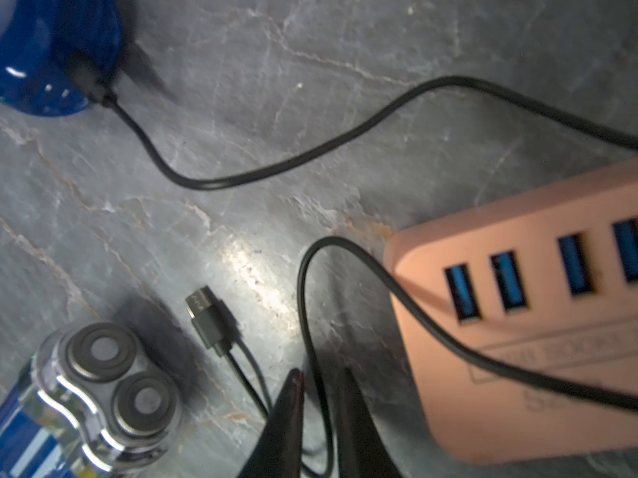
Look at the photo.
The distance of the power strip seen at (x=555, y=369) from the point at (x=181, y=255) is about 11.5 centimeters.
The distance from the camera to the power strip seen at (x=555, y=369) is 5.7 centimeters.
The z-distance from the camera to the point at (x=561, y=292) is 5.5 centimeters.
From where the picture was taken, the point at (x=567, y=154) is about 7.6 centimeters away.
